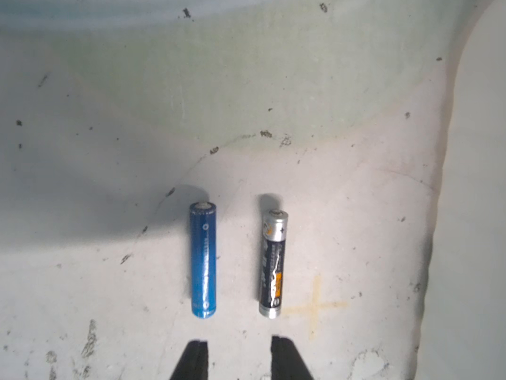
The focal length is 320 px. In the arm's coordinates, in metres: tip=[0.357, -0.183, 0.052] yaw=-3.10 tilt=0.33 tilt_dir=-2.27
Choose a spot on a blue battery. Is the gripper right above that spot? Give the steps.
Blue battery: pixel (203, 211)
Where the gripper would land: (219, 266)
Gap right in the image ≈ -0.007 m
Gap up in the image ≈ 0.025 m
Image right, in the arm's axes = (cos(yaw), sin(yaw)) = (cos(-3.10), sin(-3.10)) = (-0.999, -0.042)
Image up, in the arm's axes = (-sin(yaw), cos(yaw)) = (0.042, -0.999)
Move = gap right * image right + gap up * image up = -0.007 * (-0.999, -0.042) + 0.025 * (0.042, -0.999) = (0.008, -0.025) m
Goal = tip + move = (0.357, -0.183) + (0.008, -0.025) = (0.365, -0.208) m
Length of the move = sqrt(0.008^2 + (-0.025)^2) = 0.026 m
Lined up (within 0.02 m)? 0.026 >= 0.02, so no
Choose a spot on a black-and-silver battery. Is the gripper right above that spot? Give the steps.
Black-and-silver battery: pixel (275, 217)
Where the gripper would land: (219, 266)
Gap right in the image ≈ 0.021 m
Gap up in the image ≈ 0.021 m
Image right, in the arm's axes = (cos(yaw), sin(yaw)) = (cos(-3.10), sin(-3.10)) = (-0.999, -0.042)
Image up, in the arm's axes = (-sin(yaw), cos(yaw)) = (0.042, -0.999)
Move = gap right * image right + gap up * image up = 0.021 * (-0.999, -0.042) + 0.021 * (0.042, -0.999) = (-0.020, -0.022) m
Goal = tip + move = (0.357, -0.183) + (-0.020, -0.022) = (0.337, -0.205) m
Length of the move = sqrt((-0.020)^2 + (-0.022)^2) = 0.030 m
Lined up (within 0.02 m)? 0.030 >= 0.02, so no
